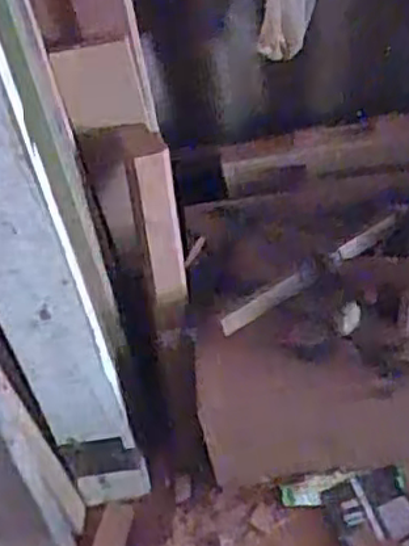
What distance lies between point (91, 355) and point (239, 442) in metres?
0.350

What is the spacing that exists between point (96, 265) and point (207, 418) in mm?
309

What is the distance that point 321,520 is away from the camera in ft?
4.410

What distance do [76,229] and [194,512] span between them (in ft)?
1.694

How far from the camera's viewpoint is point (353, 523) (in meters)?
1.338

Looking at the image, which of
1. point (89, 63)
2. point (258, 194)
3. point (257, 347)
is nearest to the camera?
point (89, 63)

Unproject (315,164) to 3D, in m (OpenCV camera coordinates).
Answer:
(0.195, -0.190, 1.400)

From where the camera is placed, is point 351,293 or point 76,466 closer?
point 351,293

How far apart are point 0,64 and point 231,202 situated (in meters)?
0.689

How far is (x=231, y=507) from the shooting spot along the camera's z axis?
1.358m

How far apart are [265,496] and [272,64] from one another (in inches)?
27.85

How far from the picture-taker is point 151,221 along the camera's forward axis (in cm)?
119.8

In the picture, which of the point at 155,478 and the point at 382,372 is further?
the point at 155,478

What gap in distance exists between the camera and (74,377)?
112.8 centimetres

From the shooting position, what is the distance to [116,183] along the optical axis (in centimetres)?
116.3

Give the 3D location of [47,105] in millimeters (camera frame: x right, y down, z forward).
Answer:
(-210, -224, 1073)

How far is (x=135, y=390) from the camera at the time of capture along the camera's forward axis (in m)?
1.346

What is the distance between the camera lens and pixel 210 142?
1.393 m

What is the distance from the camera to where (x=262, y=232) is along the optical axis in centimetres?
144.2

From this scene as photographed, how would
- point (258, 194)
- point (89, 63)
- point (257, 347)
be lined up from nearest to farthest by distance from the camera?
1. point (89, 63)
2. point (257, 347)
3. point (258, 194)

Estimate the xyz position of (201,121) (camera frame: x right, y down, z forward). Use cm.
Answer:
(-0.6, -26.0, 136.9)

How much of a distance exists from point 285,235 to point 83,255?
0.381 meters
